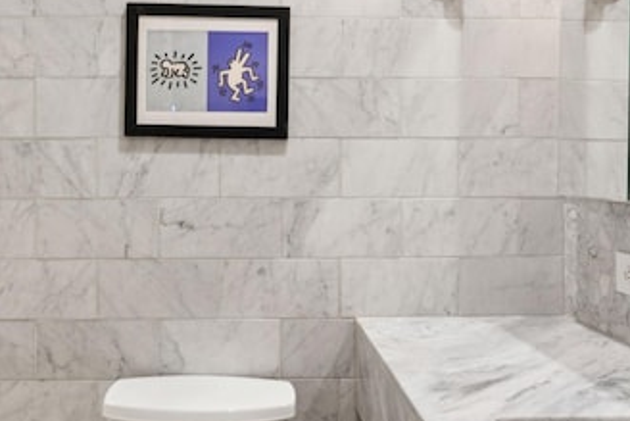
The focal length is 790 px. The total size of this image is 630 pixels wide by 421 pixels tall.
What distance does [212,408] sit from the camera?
1.82 metres

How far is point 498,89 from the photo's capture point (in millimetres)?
2129

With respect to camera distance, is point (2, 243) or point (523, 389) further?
point (2, 243)

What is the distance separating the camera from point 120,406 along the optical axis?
182 centimetres

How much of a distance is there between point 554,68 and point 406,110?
0.42m

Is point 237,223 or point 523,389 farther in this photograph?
point 237,223

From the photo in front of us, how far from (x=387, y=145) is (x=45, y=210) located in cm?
92

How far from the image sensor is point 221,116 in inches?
80.4

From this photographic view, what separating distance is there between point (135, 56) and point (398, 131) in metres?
0.72

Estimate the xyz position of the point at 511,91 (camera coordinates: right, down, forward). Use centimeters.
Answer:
(52, -32, 213)

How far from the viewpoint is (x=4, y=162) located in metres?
2.03

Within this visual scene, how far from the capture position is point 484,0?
6.92 ft

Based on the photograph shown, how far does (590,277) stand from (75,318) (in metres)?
1.33

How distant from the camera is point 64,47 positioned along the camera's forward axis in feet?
6.64

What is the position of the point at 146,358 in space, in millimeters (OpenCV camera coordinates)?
(-443, 387, 2082)

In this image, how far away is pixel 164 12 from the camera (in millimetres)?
2012

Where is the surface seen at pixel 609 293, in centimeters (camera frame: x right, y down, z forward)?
(71, 20, 196)

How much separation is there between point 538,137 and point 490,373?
0.79 m

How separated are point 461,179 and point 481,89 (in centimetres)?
25

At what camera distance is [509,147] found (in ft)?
7.02
